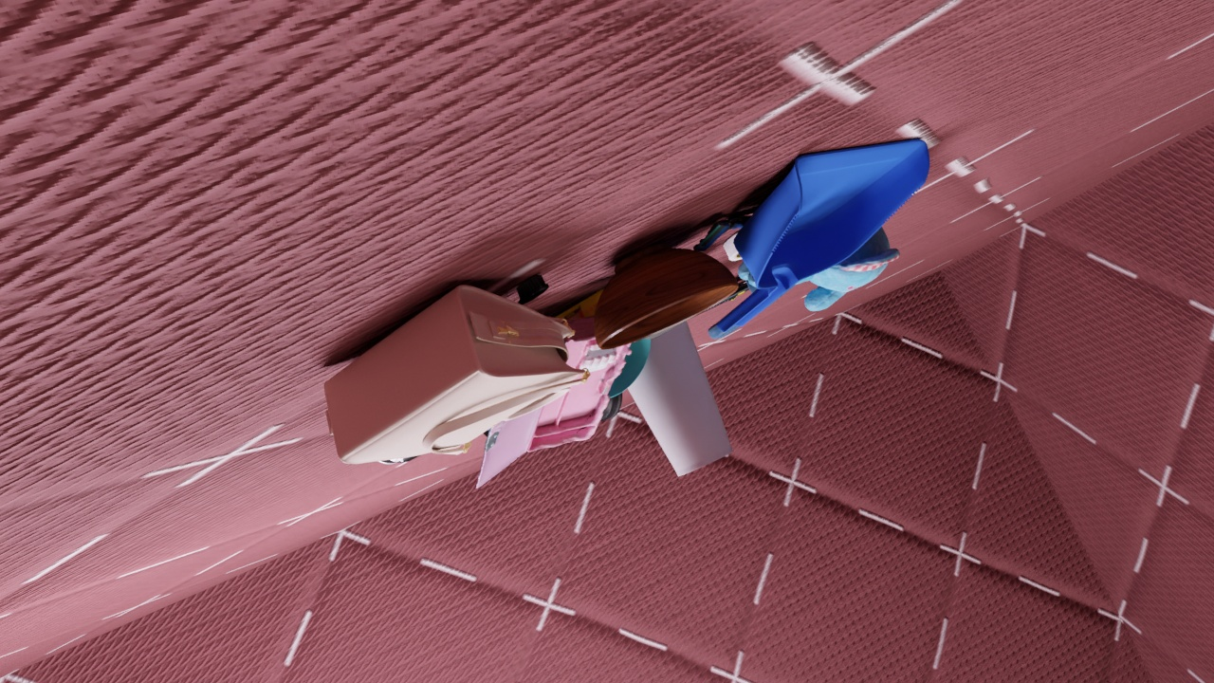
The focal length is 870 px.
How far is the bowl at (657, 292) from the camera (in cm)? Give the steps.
Edge pixels: (595, 338), (734, 275)
Actual size parallel to the image plane ~ 14.8 cm
Size in the image = sqrt((734 - 595)**2 + (338 - 275)**2) = 153 px
Distance = focal length * actual size / size in the image = 870 * 14.8 / 153 = 84.2 cm
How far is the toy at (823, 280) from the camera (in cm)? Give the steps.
Edge pixels: (729, 259), (898, 252)
Actual size parallel to the image plane ~ 20.3 cm
Size in the image = sqrt((898 - 729)**2 + (259 - 252)**2) = 169 px
Distance = focal length * actual size / size in the image = 870 * 20.3 / 169 = 104.5 cm
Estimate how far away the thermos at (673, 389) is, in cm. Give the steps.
Edge pixels: (654, 337), (702, 468)
Actual size parallel to the image plane ~ 18.7 cm
Size in the image = sqrt((702 - 654)**2 + (468 - 337)**2) = 140 px
Distance = focal length * actual size / size in the image = 870 * 18.7 / 140 = 116.2 cm
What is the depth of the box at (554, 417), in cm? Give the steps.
Edge pixels: (603, 349), (479, 487)
Actual size parallel to the image plane ~ 20.7 cm
Size in the image = sqrt((603 - 479)**2 + (487 - 349)**2) = 186 px
Distance = focal length * actual size / size in the image = 870 * 20.7 / 186 = 96.8 cm
